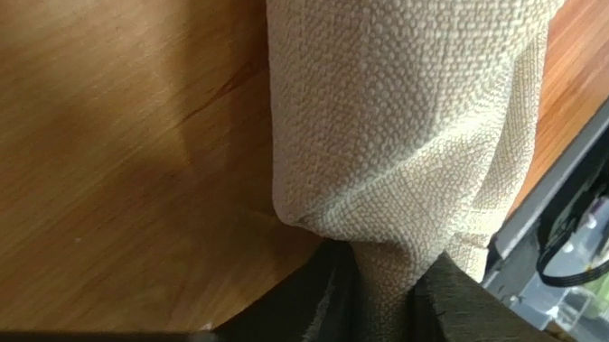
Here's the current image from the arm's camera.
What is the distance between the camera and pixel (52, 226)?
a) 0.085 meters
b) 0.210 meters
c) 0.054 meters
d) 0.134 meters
a
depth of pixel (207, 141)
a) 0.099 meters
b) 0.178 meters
a
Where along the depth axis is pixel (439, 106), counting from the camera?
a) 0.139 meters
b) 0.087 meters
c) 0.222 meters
b
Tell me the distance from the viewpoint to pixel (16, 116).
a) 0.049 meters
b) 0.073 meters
b
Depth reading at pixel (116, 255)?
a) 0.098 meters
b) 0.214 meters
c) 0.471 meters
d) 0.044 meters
a
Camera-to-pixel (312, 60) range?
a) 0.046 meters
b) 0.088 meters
b
